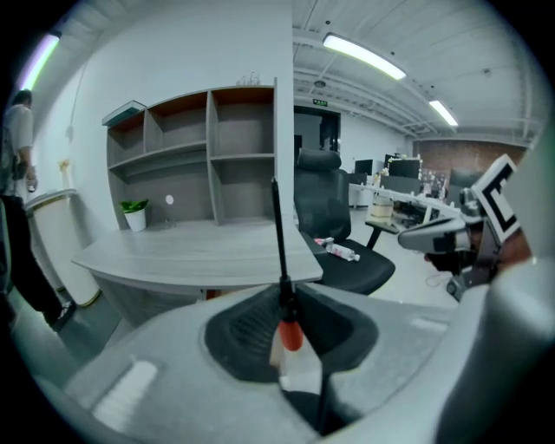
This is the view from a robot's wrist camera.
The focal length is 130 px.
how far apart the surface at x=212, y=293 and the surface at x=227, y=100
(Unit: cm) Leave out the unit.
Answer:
73.1
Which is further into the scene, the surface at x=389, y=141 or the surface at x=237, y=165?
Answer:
surface at x=389, y=141
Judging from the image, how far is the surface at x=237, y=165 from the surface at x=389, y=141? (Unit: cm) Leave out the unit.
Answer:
472.7
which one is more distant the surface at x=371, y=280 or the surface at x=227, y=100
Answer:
surface at x=371, y=280
